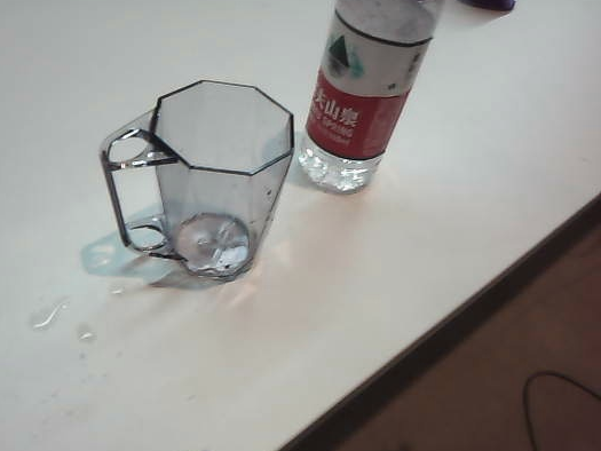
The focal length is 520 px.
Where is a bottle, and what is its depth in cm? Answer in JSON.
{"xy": [380, 32], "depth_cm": 30.2}
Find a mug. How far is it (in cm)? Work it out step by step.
Position in the image: (218, 135)
Edges: (162, 256), (219, 81)
Span in the image = sqrt((219 - 162)^2 + (256 - 81)^2) = 184 px
Physical span: about 11.3 cm
Depth = focal length * physical span / span in the image = 520 * 11.3 / 184 = 31.9 cm
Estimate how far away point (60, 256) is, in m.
0.344
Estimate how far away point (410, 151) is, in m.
0.450
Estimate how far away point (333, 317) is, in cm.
33.8
